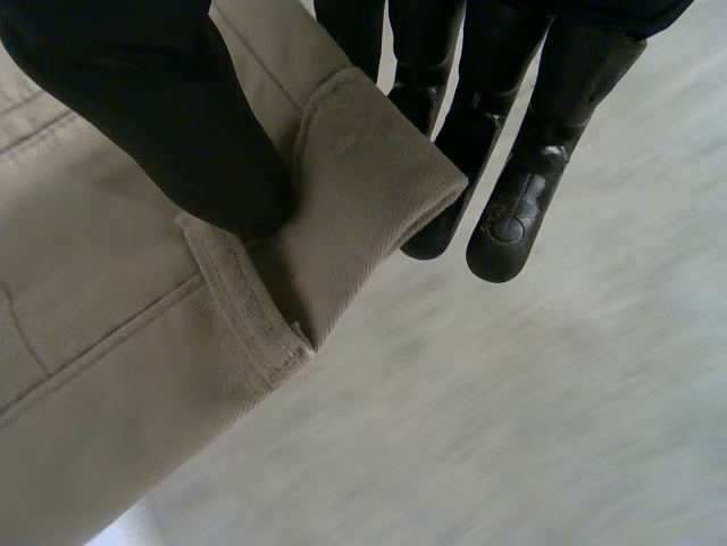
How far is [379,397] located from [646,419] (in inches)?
12.08

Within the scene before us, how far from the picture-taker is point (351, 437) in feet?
1.754

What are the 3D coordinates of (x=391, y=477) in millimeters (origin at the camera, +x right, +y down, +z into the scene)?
(37, 242, 520)

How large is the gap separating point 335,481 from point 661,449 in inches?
14.67

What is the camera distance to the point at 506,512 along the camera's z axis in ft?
1.642

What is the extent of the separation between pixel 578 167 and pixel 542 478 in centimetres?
38.5

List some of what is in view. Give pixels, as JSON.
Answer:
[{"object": "folded waistband", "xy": [353, 171]}]

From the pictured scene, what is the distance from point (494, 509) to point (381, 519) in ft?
0.425

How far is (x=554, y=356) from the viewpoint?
0.532 metres

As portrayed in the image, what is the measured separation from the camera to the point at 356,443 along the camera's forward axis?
533 mm

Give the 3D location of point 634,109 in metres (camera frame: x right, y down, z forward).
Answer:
(0.365, -0.212, 0.589)

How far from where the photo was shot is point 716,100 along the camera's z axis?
581 millimetres

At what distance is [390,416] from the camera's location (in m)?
0.535

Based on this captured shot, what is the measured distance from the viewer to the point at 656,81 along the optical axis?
23.41 inches

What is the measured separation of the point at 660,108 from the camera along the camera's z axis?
586mm
